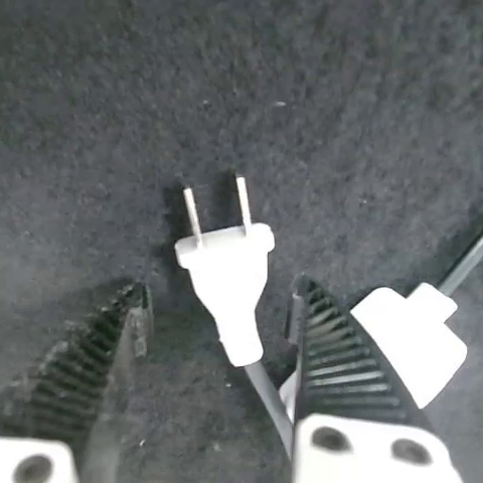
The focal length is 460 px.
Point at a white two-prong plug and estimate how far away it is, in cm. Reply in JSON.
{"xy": [224, 273], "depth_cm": 11.8}
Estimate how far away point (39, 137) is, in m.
0.106
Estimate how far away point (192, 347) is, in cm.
14.1
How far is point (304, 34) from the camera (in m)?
0.105
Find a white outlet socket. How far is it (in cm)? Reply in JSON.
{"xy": [409, 337], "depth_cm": 13.2}
